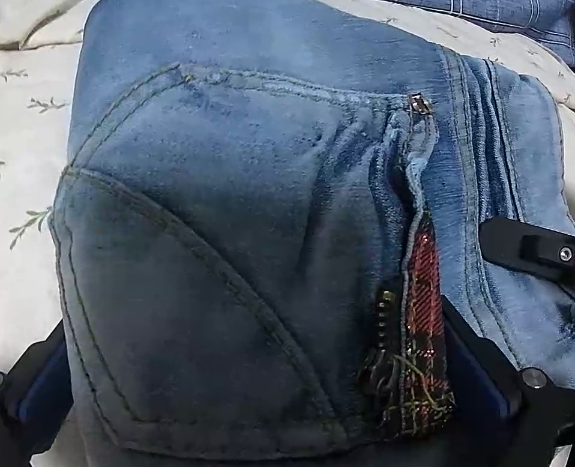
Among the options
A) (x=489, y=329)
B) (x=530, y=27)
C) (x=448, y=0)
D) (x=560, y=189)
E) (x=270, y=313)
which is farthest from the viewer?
(x=530, y=27)

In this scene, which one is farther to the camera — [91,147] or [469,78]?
[469,78]

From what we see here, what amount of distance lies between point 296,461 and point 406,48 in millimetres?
149

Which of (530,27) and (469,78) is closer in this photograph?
(469,78)

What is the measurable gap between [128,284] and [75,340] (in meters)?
0.018

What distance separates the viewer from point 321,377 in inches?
2.74

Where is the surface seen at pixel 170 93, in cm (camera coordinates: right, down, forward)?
(-3.1, -3.7, 9.0)

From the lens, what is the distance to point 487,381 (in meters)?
0.071

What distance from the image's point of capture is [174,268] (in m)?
0.072

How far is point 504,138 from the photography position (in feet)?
0.461

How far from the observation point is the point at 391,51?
13.1 centimetres

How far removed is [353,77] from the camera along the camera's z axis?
11.8 cm

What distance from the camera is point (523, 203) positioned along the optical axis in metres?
0.137

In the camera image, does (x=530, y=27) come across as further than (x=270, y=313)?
Yes

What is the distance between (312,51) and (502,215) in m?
0.101

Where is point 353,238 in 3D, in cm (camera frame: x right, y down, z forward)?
(1.5, 0.1, 8.5)

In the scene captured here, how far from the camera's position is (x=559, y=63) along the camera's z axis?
33.9 centimetres

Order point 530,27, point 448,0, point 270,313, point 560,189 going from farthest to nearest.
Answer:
point 530,27, point 448,0, point 560,189, point 270,313

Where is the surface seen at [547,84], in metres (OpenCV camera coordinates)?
(0.282, -0.147, 0.297)

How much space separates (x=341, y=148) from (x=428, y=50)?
0.283 ft

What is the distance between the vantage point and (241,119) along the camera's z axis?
9.4 cm

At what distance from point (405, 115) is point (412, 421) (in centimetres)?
9.5
